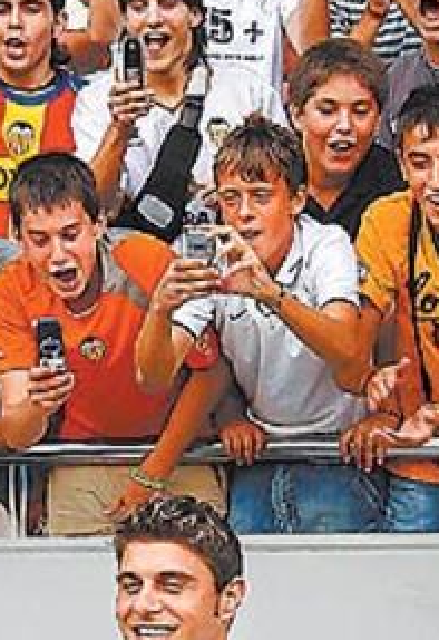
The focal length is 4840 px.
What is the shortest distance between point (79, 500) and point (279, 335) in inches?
33.3

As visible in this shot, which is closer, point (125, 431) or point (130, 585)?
point (130, 585)

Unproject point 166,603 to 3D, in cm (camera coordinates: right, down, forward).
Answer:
(-10, 52, 880)

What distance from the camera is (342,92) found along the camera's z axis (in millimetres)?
12884

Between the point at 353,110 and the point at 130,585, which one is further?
the point at 353,110

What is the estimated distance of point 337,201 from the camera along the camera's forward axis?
12892 mm

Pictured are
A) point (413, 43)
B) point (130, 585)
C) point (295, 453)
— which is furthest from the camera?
point (413, 43)

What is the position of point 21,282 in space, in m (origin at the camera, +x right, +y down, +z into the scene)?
(-0.52, -0.10, 12.63)

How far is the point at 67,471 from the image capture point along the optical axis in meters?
12.8

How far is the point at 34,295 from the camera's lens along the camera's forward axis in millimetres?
12555

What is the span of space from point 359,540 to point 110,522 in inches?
36.0

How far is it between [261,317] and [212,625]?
3577 mm

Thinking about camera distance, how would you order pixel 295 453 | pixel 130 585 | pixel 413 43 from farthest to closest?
pixel 413 43 → pixel 295 453 → pixel 130 585

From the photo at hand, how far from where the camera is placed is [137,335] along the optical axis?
41.0 feet

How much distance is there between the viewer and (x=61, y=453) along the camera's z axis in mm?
12540

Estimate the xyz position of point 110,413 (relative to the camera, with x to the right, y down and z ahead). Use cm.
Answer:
(-29, 25, 1267)

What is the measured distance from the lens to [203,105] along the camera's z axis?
541 inches

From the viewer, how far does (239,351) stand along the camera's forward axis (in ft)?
40.8

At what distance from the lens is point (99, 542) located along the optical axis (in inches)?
501

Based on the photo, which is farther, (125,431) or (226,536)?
(125,431)

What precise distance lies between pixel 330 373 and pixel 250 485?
1.54 feet

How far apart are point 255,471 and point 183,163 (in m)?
1.26

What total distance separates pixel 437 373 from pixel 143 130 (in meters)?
1.70
